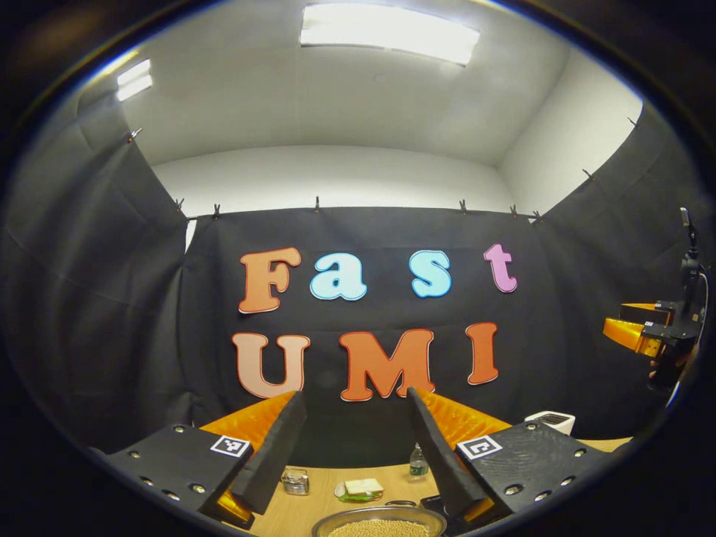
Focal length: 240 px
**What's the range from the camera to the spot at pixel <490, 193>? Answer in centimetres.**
~232.2 centimetres

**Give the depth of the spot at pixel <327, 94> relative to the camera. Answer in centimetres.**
~175.6 centimetres

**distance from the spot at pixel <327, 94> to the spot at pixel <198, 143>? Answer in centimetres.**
~170.1 centimetres

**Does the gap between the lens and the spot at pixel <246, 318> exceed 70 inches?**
no

